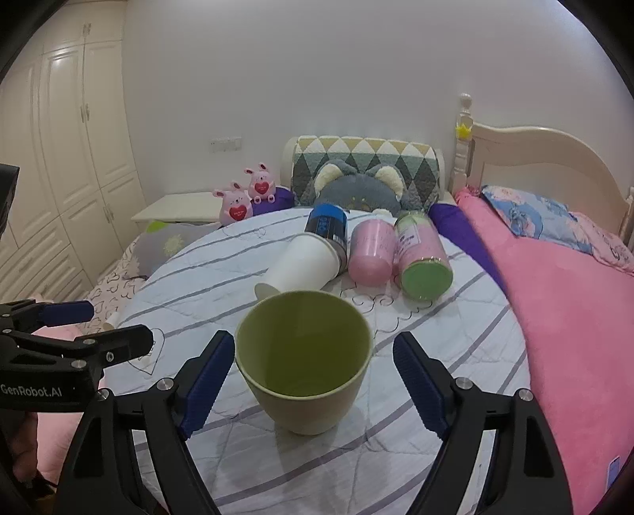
### Verify: point column 333, row 124 has smaller depth from the camera than the green-ended can at column 422, row 256. Format: JSON
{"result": false}

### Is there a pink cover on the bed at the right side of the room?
Yes, there is.

### Is the white paper cup at column 303, row 264 or the blue-and-black can at column 327, row 226 the nearer one? Format: JSON
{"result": "white paper cup"}

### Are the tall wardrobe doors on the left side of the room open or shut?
The wardrobe doors are shut.

### how much behind point column 481, row 379 is the pink can at column 371, row 254
Measure in meters. Format: JSON
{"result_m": 0.101}

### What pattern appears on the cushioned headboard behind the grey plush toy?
A pattern of triangles

